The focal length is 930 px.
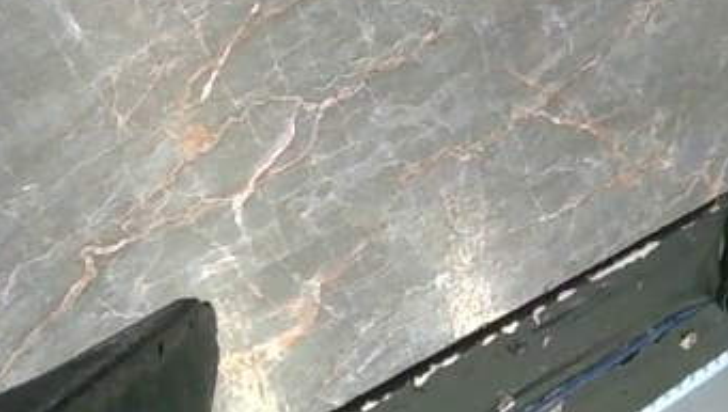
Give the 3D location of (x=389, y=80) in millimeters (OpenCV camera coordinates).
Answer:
(10, -43, 319)

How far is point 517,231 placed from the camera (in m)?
0.388

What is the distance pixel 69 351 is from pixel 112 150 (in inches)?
2.65

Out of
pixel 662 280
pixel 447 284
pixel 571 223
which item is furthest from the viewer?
pixel 662 280

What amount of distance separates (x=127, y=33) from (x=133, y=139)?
0.106 feet

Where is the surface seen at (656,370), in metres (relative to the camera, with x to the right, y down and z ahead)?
(0.161, 0.091, 0.494)

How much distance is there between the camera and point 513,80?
34.9 centimetres

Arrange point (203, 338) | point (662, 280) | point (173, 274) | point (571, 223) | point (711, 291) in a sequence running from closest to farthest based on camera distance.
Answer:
point (203, 338) → point (173, 274) → point (571, 223) → point (662, 280) → point (711, 291)

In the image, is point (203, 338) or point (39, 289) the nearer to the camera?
point (203, 338)

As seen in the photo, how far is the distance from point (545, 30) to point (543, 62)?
1.3 cm

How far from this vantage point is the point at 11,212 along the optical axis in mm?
271

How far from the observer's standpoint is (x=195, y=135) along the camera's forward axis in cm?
29.0

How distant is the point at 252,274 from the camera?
0.324 meters

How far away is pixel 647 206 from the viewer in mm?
430

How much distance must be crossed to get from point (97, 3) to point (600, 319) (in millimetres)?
290

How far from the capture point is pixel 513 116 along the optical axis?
35.7 centimetres

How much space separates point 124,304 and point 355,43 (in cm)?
11.0

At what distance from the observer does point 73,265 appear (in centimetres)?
28.8

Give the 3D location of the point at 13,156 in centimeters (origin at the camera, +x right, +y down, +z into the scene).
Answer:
(-9.3, -1.3, 26.4)

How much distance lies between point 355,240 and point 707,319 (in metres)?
0.260

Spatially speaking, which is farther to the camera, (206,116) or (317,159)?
(317,159)

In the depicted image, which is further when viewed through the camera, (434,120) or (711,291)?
(711,291)

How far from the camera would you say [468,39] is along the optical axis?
1.077ft
